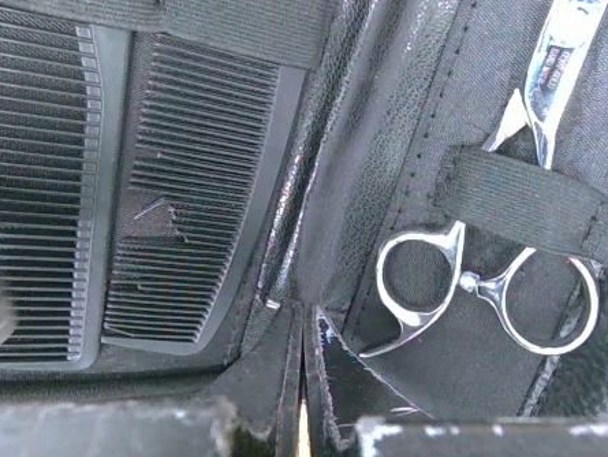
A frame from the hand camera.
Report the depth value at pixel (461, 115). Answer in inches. 5.5 inches
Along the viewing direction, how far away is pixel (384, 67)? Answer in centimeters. 14.1 centimeters
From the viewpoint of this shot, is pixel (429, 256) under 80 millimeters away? No
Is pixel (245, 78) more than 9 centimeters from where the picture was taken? Yes
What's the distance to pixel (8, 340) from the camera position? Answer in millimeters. 130 millimeters
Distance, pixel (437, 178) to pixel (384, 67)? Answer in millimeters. 32 millimeters
